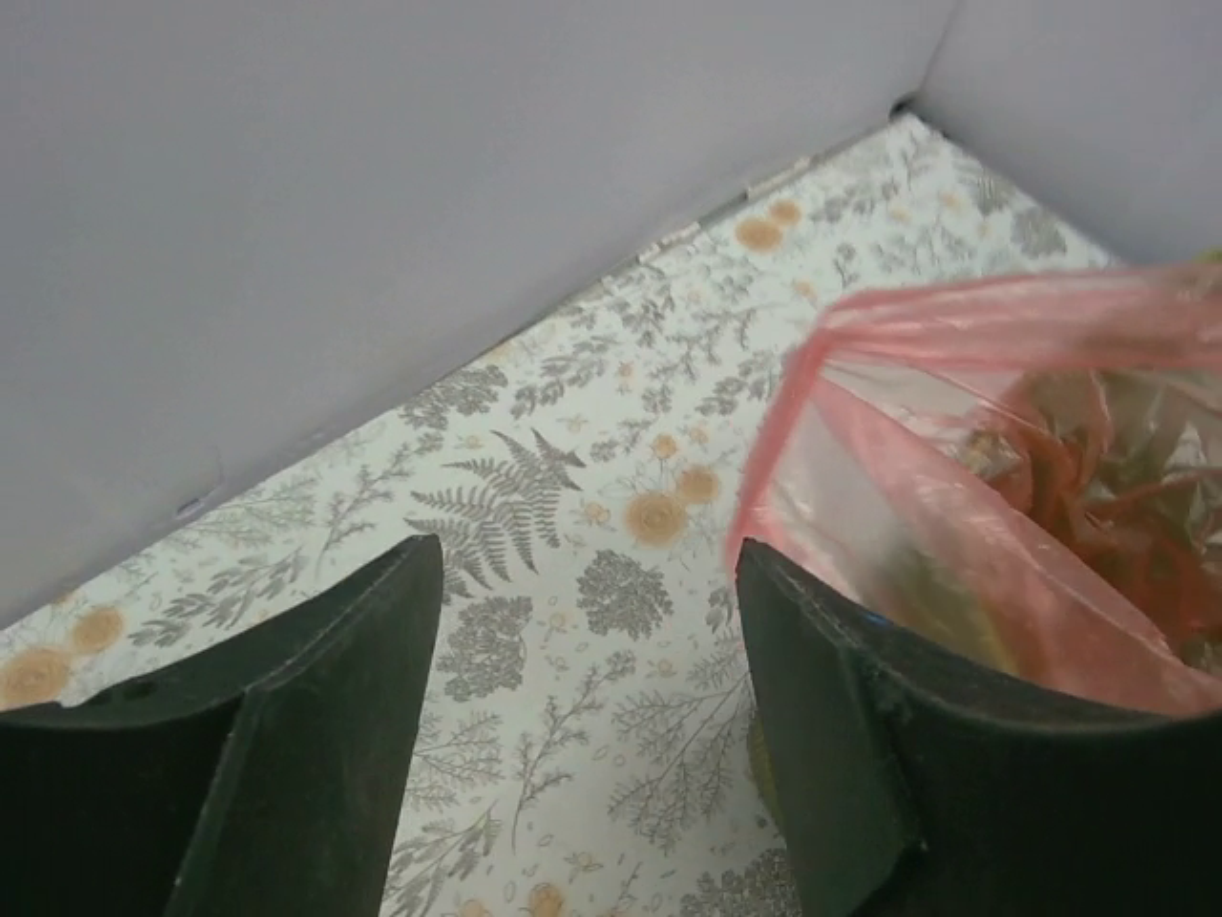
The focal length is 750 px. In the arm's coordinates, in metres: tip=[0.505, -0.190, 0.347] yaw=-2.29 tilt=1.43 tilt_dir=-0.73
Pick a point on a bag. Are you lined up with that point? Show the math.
Bag: pixel (986, 457)
Spot straight below the gripper: (555, 792)
Gap right in the image ≈ 0.105 m
Gap up in the image ≈ 0.043 m
Image right, in the arm's axes = (cos(yaw), sin(yaw)) = (cos(-2.29), sin(-2.29)) = (-0.659, -0.752)
Image up, in the arm's axes = (-sin(yaw), cos(yaw)) = (0.752, -0.659)
Move = gap right × image right + gap up × image up = 0.105 × (-0.659, -0.752) + 0.043 × (0.752, -0.659) = (-0.037, -0.107) m
Target = tip + move = (0.505, -0.190) + (-0.037, -0.107) = (0.468, -0.297) m
Length of the move = √((-0.037)² + (-0.107)²) = 0.113 m
Lined up (within 0.02 m)? 0.113 ≥ 0.02, so no
